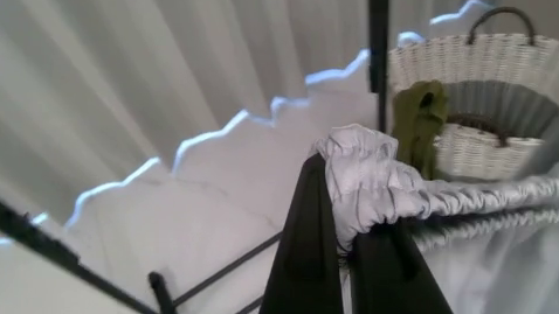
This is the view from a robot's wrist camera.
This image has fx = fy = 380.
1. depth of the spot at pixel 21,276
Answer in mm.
About 1288 mm from the camera.
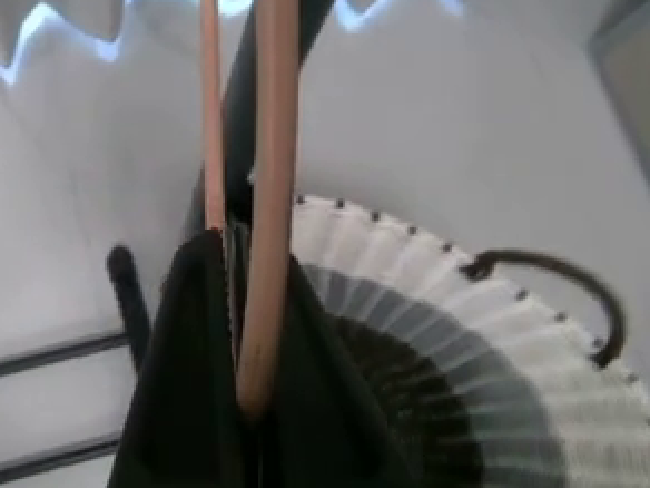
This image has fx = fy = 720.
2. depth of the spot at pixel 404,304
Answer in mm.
About 828 mm from the camera.
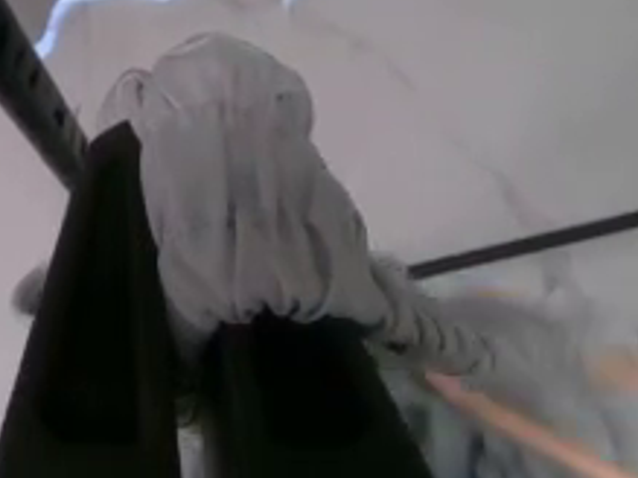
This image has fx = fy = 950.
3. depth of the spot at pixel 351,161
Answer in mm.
About 1300 mm from the camera.
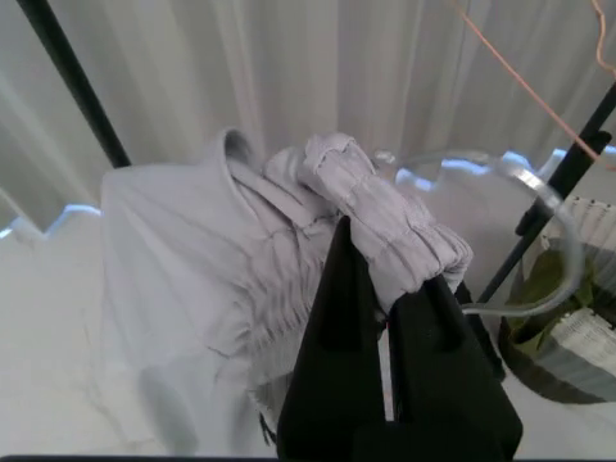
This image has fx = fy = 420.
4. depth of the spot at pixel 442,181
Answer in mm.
About 1573 mm from the camera.
